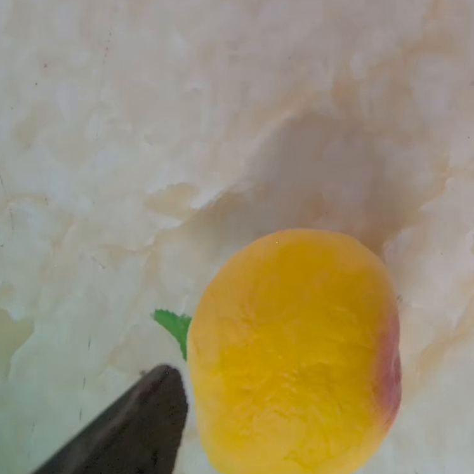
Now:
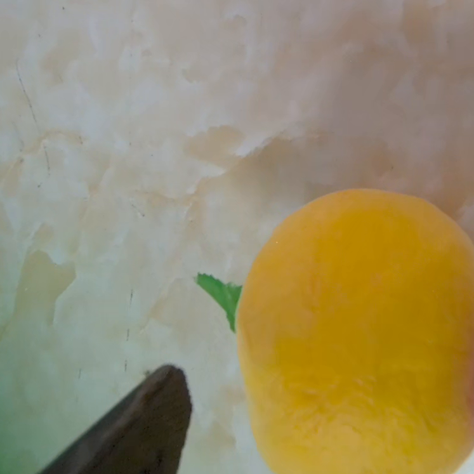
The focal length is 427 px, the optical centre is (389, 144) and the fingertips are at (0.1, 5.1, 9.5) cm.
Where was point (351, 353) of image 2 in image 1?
[282, 353]
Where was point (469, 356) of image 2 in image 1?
[377, 354]
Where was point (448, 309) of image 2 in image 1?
[358, 315]
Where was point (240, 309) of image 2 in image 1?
[191, 331]
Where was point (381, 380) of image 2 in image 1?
[302, 372]
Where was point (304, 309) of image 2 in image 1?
[243, 322]
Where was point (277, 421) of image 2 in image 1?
[220, 417]
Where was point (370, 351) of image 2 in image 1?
[294, 350]
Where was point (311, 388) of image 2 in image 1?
[247, 384]
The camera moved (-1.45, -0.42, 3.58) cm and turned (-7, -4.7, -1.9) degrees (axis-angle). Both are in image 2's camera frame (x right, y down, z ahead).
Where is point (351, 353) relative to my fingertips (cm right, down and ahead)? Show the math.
Same point in image 1: (282, 353)
Lens distortion: small
Corrected for the turn = (282, 353) rotated by (7, 4.7, 1.9) degrees = (317, 286)
Parallax in y = 286 - 353 = -67 px
Pixels from centre = 286 - 144 = 142 px
Depth = (focal length * move down - pixels from centre * move ahead) / parallax = (427 * (-0.42) - 142 * 3.58) / (-67) = (-179.34 - 508.36) / (-67) = -687.7 / (-67) = 10.3 cm
Right of the camera: about -0.9 cm
Down from the camera: about 4.7 cm
From the fingertips = (right, down, depth) - fingertips = (-0.9, 4.7, 10.3) - (0.1, 5.1, 9.5) = (-1.0, -0.4, 0.8) cm
Between the fingers? maybe
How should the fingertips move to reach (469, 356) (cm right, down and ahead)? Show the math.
Same point in image 1: (377, 354)
Lens distortion: small
Corrected for the turn = (377, 354) rotated by (7, 4.7, 1.9) degrees = (406, 293)
Parallax in x = 406 - 469 = -63 px
Pixels from centre = 406 - 389 = 17 px
Depth = (focal length * move right - pixels from centre * move ahead) / parallax = (427 * (-1.45) - 17 * 3.58) / (-63) = (-619.15 - 60.86) / (-63) = -680.01 / (-63) = 10.8 cm
Right of the camera: about 2.0 cm
Down from the camera: about 5.0 cm
From the fingertips = (right, down, depth) - fingertips = (2.0, 5.0, 10.8) - (0.1, 5.1, 9.5) = (1.9, -0.1, 1.3) cm
Between the fingers? maybe
